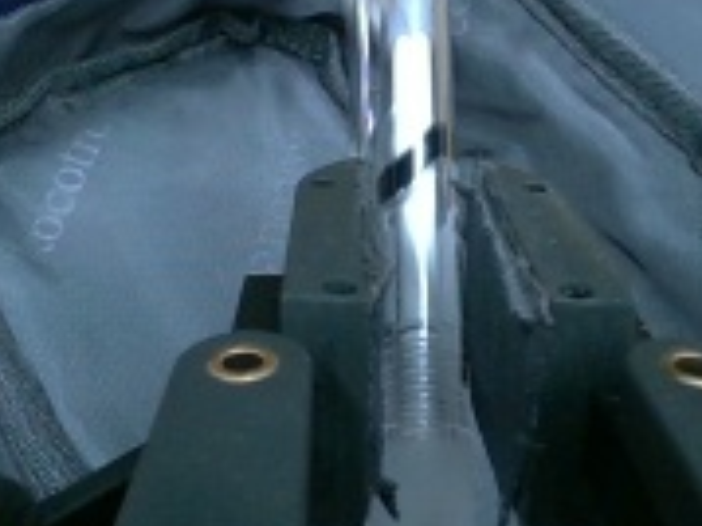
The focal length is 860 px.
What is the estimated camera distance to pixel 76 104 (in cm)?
16.7

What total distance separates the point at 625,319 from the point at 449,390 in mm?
23

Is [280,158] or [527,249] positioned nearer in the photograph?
[527,249]

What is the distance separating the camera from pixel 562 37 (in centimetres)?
15.7

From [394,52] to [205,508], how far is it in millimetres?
67

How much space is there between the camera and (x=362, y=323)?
7.6 centimetres

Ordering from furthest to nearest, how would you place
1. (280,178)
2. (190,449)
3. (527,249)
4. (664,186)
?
(280,178) > (664,186) > (527,249) > (190,449)

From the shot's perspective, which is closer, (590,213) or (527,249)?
(527,249)

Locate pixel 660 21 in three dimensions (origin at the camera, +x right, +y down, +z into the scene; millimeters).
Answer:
(62, -48, 166)

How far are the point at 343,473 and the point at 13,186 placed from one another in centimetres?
10.4

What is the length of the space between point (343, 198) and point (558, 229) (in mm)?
23

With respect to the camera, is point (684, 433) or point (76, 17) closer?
point (684, 433)

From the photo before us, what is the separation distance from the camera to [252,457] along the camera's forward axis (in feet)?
0.20

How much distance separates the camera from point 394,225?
96 millimetres

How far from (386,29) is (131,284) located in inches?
2.77

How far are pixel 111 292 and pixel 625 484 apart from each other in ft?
0.34

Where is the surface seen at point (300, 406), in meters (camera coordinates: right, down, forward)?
(-0.004, 0.011, 0.066)

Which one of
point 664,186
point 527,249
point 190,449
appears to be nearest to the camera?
point 190,449

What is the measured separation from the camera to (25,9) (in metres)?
0.14

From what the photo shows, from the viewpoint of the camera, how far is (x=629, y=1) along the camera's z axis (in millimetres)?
167

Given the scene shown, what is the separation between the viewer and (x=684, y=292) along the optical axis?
148 mm

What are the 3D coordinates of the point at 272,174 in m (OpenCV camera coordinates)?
(-0.015, -0.018, 0.168)

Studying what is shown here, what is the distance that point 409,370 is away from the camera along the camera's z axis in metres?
0.09
